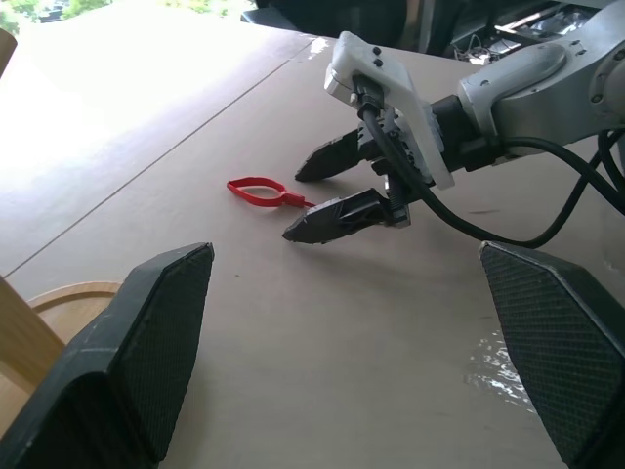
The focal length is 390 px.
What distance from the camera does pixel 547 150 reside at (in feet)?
0.72

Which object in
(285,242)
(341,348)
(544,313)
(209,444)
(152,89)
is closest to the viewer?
(544,313)

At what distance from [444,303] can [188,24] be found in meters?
0.64

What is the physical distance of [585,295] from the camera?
6.7 cm

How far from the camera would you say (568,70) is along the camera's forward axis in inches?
8.08

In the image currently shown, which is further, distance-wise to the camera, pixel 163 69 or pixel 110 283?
pixel 163 69

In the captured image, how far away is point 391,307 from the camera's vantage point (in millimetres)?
243

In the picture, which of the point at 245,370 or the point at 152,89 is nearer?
the point at 245,370

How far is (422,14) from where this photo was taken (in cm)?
107.1

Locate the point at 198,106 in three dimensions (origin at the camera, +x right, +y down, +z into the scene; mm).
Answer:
(-131, -149, 440)

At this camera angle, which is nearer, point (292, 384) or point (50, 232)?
point (292, 384)

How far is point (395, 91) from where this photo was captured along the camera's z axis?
0.21 metres

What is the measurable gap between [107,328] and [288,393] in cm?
16.2

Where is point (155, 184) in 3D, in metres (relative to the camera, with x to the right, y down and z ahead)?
(-0.138, -0.046, 0.337)

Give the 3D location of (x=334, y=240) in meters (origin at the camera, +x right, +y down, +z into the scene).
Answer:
(0.016, 0.004, 0.284)

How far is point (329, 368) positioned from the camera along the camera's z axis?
216 mm

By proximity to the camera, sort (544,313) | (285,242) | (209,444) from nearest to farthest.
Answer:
1. (544,313)
2. (209,444)
3. (285,242)

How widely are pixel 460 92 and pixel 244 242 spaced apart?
177 millimetres

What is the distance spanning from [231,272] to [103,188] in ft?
0.52

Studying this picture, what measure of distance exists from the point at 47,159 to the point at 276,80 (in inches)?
10.75

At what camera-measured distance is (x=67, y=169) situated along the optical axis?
35.4 cm

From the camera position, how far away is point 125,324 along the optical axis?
62mm
